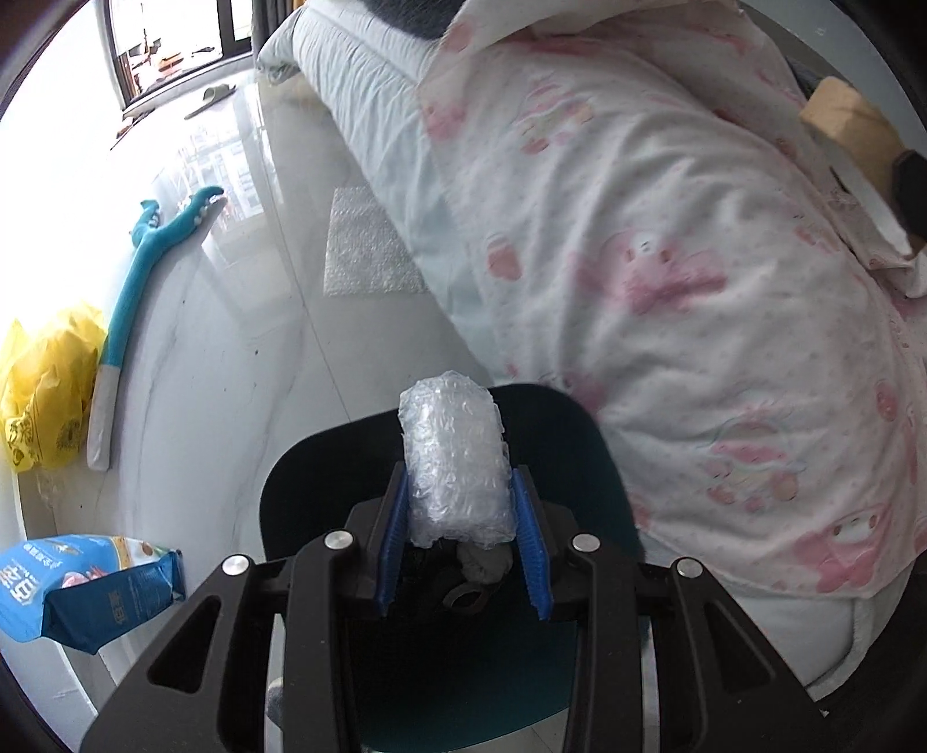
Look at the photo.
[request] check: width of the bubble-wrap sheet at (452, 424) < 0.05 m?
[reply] yes
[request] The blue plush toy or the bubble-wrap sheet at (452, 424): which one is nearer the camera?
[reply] the bubble-wrap sheet
